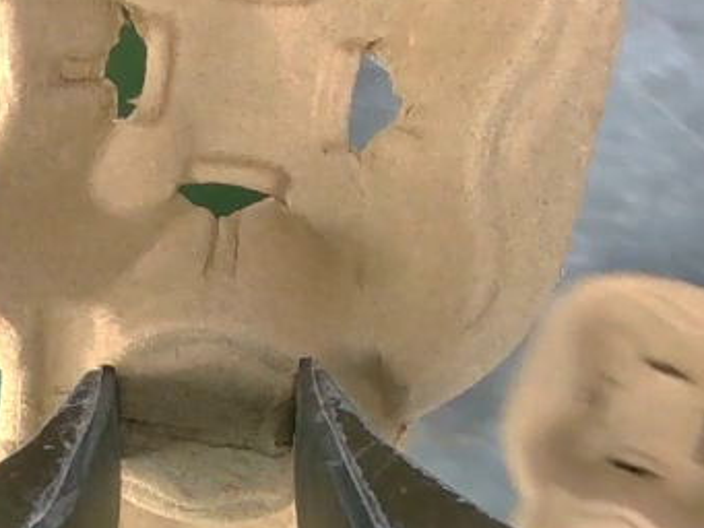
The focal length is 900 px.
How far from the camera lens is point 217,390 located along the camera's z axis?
149mm

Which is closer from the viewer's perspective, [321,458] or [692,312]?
[321,458]

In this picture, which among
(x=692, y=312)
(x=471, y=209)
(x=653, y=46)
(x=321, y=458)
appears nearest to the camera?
(x=321, y=458)

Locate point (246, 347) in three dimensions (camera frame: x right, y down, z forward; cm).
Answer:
(-1.8, 1.4, 14.8)

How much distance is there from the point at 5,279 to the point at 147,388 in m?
0.03

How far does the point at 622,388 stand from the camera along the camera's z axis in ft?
1.28

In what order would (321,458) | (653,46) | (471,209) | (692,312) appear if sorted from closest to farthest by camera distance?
(321,458) < (471,209) < (692,312) < (653,46)

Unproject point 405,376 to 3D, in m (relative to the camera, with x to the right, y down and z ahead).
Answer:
(0.009, 0.020, 0.157)

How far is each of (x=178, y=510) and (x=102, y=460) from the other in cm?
6.1

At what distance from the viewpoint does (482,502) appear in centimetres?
43.6

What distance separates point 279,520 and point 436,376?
0.151 feet

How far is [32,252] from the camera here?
14.3 centimetres

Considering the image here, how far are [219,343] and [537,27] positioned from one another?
69 millimetres

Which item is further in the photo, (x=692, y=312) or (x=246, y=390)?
(x=692, y=312)

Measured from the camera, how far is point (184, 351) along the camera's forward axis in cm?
14.6

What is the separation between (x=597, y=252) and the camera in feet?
1.45

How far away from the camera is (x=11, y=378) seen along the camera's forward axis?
0.14 m

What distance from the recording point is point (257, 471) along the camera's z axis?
156 mm

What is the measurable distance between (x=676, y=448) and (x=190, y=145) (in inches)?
11.15

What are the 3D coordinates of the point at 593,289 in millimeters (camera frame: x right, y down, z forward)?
(91, 10, 359)

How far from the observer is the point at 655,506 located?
0.36 m

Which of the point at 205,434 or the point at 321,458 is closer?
the point at 321,458

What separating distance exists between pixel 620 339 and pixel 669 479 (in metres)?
0.06
